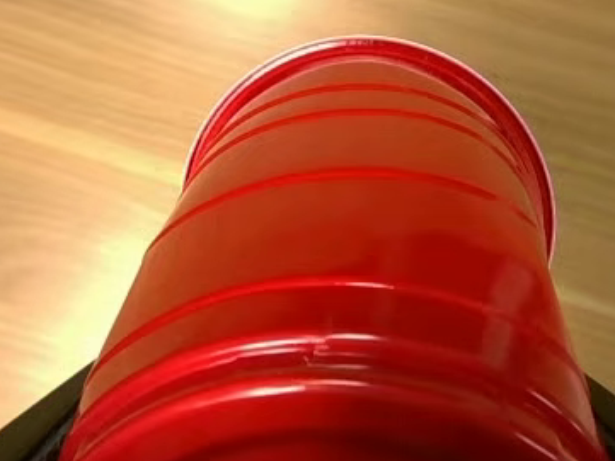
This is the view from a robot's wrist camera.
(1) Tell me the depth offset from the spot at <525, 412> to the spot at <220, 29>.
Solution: Taking the spot at <525, 412> as the reference, the spot at <220, 29> is farther away by 24.7 centimetres.
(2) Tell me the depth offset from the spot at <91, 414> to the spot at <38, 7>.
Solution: Taking the spot at <91, 414> as the reference, the spot at <38, 7> is farther away by 24.3 centimetres.
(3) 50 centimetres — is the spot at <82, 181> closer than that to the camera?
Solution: yes
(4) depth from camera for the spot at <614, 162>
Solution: Looking through the camera, the spot at <614, 162> is about 31.4 centimetres away.
